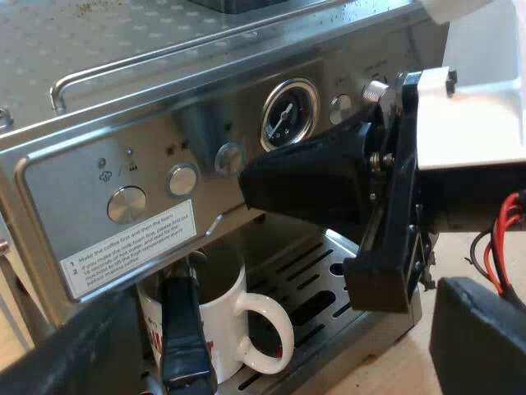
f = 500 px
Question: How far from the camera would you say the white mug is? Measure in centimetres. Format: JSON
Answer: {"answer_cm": 35.9}

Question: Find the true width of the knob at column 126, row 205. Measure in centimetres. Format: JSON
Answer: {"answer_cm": 1.8}

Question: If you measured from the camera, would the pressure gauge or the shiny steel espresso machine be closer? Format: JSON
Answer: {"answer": "shiny steel espresso machine"}

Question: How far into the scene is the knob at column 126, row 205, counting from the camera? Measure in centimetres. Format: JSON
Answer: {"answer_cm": 23.2}

